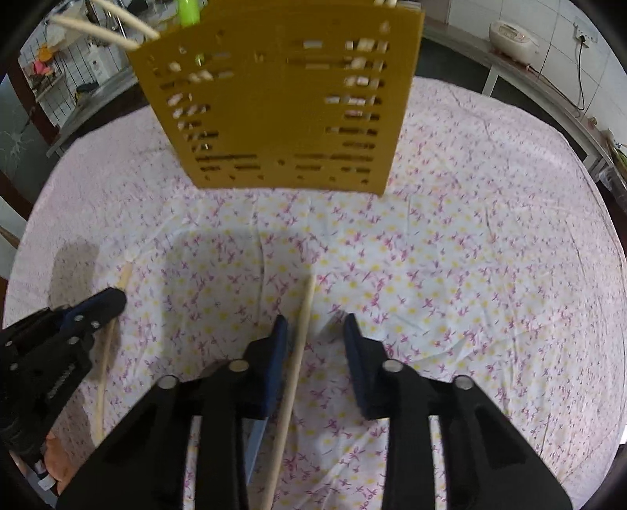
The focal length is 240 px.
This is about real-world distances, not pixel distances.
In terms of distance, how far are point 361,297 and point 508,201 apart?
170 millimetres

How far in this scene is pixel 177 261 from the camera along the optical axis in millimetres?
151

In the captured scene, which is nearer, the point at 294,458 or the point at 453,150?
the point at 294,458

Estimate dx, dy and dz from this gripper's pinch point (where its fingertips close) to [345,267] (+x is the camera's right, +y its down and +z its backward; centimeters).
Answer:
(1.8, -3.0, -1.7)

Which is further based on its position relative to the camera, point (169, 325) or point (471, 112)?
point (471, 112)

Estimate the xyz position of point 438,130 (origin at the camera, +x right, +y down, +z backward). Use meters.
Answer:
(0.129, -0.132, -0.202)

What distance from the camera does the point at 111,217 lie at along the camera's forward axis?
171mm

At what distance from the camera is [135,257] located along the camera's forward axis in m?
0.15

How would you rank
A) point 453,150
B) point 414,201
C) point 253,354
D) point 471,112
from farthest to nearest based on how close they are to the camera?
point 471,112 → point 453,150 → point 414,201 → point 253,354

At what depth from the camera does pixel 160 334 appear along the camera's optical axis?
0.13 m

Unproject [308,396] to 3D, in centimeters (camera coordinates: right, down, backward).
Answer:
(-0.3, 7.5, -11.5)

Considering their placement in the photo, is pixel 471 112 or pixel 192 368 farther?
pixel 471 112

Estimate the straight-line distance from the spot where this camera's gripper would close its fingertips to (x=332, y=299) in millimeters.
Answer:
18

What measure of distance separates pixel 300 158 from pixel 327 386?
0.14 m

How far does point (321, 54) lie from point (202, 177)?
12.9 cm

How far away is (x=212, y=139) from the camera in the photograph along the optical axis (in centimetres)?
13.5

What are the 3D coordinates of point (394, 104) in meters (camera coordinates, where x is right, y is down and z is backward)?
(0.042, -0.080, -0.103)

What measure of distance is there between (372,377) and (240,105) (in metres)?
0.15

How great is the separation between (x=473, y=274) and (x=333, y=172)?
12.0 cm

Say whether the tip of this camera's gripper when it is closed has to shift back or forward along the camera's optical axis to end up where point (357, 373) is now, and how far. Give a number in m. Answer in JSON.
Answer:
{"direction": "back", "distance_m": 0.044}

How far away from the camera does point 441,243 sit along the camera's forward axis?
150mm

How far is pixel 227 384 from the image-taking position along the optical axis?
68 millimetres

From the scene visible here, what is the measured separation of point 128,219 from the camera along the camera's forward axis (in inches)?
6.66

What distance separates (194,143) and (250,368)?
14.3 cm

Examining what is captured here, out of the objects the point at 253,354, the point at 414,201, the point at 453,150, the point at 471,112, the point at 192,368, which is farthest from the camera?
the point at 471,112

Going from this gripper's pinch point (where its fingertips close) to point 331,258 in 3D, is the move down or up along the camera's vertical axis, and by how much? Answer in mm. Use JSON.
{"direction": "up", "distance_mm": 36}

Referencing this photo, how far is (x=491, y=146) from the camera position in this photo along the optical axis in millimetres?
195
